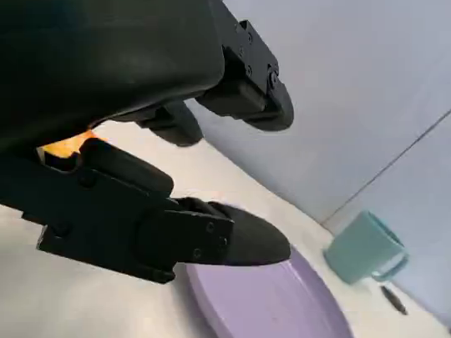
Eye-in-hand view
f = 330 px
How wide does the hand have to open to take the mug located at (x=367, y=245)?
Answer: 111 mm.
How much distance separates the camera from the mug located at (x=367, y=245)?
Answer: 478 mm.
